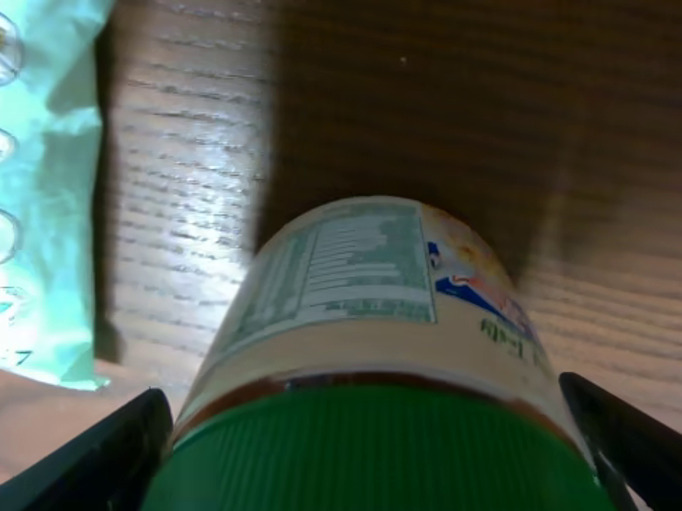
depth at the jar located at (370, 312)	70mm.
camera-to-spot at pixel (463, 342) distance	67mm.
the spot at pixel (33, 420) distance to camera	154mm.
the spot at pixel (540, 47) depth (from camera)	90mm.
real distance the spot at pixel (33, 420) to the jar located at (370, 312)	144mm.
